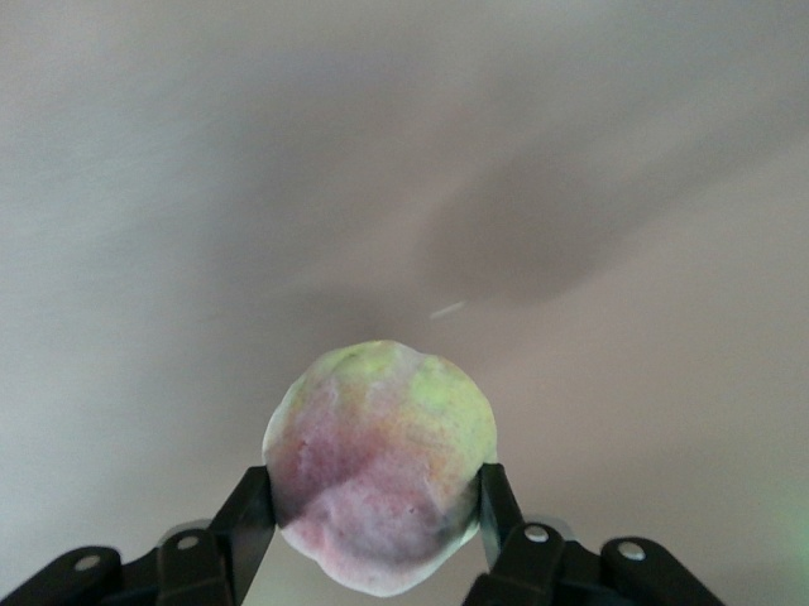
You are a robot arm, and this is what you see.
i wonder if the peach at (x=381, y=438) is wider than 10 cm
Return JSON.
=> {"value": false}
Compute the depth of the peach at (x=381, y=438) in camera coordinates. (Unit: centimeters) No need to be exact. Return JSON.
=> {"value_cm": 14}
